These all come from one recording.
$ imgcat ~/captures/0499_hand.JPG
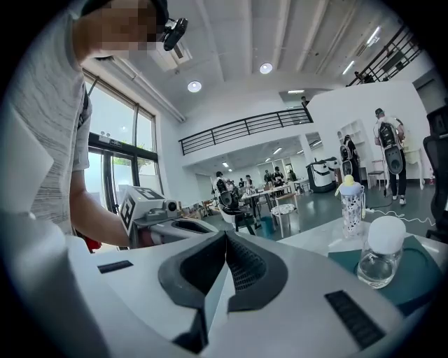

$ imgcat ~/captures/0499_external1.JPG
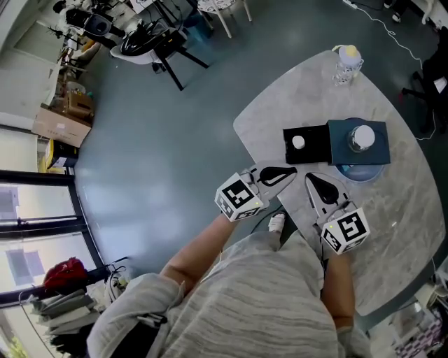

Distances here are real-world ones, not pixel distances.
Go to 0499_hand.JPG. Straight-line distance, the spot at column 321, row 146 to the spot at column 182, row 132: 6.54 metres.
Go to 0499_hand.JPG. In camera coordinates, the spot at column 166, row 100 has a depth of 3.12 metres.
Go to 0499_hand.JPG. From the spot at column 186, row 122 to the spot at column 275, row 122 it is 3.85 metres.
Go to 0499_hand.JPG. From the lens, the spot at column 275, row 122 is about 3.84 metres away.
